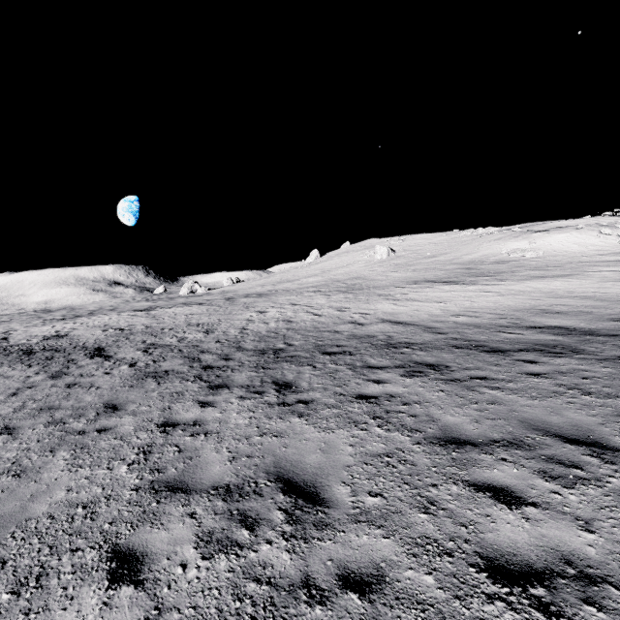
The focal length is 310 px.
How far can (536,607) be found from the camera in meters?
2.41

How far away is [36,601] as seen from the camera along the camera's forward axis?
2.82 meters

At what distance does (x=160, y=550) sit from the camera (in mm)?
3244

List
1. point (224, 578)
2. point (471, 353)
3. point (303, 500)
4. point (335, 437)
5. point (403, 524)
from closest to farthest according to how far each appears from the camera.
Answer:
point (224, 578)
point (403, 524)
point (303, 500)
point (335, 437)
point (471, 353)

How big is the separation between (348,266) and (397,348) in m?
43.0

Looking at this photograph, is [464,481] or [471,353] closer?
[464,481]

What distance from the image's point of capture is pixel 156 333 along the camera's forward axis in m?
18.9

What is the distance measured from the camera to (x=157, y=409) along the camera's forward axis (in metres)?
7.11

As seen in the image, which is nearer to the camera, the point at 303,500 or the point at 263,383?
the point at 303,500

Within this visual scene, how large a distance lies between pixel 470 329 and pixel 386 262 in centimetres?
3716

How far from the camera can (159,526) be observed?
11.7ft

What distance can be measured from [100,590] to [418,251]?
52327 mm

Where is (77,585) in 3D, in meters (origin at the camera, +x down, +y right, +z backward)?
(2.61, -2.20, -2.93)

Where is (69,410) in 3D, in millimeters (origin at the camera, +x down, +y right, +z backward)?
(2435, -5845, -7527)

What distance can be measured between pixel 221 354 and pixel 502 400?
946cm

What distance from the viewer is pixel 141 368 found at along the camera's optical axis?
10953 mm

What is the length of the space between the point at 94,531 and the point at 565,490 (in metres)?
5.47

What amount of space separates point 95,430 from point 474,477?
684 cm

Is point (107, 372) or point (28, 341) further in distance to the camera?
point (28, 341)

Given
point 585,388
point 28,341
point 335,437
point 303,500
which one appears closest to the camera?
point 303,500

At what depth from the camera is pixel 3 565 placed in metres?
3.23

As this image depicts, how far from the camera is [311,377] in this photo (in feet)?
27.6

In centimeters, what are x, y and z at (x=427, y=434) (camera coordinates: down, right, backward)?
(203, 192, -505)
